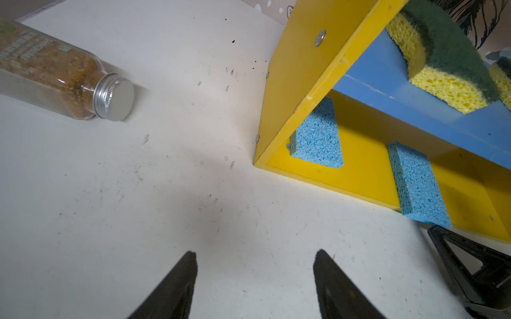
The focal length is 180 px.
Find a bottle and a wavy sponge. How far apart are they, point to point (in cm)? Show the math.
Bottle: at (52, 74), depth ≈ 14.7 cm
Wavy sponge: at (448, 71), depth ≈ 12.9 cm
Gap in the image plane ≈ 30.5 cm
Depth gap = 14.7 - 12.9 = 1.8 cm
Total distance = √(gap in the image plane² + depth gap²) = √(30.5² + 1.8²) = 30.6 cm
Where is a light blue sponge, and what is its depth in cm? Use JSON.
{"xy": [423, 206], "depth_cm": 26.4}
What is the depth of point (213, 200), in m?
0.195
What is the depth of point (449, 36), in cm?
14.4
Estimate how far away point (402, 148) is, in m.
0.307
